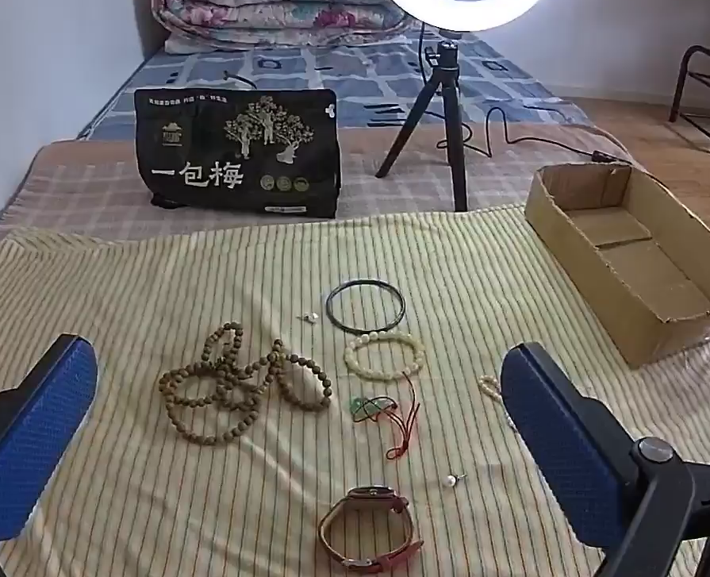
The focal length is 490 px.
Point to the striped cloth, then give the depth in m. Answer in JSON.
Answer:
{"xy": [148, 576], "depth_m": 0.250}

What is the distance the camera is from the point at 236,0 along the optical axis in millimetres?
1075

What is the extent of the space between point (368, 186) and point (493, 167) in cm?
19.3

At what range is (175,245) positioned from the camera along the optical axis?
1.605 feet

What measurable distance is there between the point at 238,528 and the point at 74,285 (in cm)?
29.7

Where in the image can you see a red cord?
[387, 410]

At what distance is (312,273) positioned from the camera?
48.0 centimetres

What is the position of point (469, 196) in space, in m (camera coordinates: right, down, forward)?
(0.147, -0.113, 0.606)

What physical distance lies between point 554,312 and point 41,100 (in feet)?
2.505

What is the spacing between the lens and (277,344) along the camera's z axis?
38.1 cm

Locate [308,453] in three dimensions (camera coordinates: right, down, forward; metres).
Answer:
(-0.030, 0.118, 0.334)

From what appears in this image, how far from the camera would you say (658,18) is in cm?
167.1

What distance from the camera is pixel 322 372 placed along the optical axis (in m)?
0.367

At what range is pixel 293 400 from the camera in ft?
1.193

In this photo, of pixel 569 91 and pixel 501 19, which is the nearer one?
pixel 501 19

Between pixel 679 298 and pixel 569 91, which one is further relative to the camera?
pixel 569 91

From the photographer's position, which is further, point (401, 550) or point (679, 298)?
point (679, 298)

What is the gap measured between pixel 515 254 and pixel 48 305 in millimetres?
480

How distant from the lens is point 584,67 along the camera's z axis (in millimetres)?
1825
